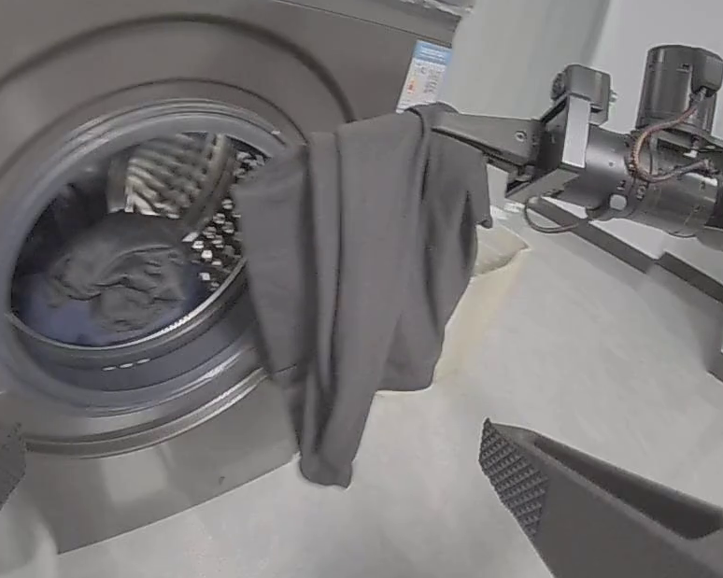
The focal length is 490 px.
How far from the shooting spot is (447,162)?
33.5cm

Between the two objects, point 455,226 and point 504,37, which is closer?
point 455,226

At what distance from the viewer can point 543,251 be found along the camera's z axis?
224.8cm

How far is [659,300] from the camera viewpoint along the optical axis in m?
2.196

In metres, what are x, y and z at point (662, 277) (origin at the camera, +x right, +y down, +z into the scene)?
(1.616, -0.004, 2.496)

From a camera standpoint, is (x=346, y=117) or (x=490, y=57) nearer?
(x=346, y=117)

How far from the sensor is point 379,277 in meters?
0.353

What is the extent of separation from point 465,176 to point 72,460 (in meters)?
0.477

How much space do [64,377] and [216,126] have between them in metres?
0.288

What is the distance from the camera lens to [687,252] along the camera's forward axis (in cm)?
233.7

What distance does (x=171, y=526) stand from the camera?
67.9 centimetres

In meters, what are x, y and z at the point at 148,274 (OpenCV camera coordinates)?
(-0.254, -0.012, 0.546)

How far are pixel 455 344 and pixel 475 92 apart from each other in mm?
978

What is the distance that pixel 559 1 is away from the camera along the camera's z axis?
1.716 metres

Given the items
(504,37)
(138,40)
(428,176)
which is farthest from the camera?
(504,37)

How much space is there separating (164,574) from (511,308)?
4.361ft

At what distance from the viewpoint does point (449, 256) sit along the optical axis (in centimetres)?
37.0

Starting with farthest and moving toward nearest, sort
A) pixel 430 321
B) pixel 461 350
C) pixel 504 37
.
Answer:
pixel 504 37 > pixel 461 350 > pixel 430 321

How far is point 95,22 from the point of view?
0.770ft

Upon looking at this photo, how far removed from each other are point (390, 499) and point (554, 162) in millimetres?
743

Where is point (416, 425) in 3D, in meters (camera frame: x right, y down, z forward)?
(0.121, 0.292, 1.064)

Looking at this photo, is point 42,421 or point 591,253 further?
point 591,253

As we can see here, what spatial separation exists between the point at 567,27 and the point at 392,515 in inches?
78.22
